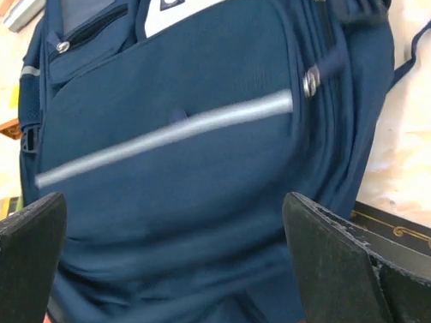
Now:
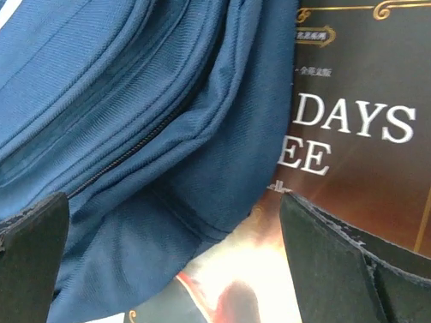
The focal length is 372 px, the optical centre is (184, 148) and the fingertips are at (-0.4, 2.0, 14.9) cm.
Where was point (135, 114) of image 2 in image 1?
[240, 233]
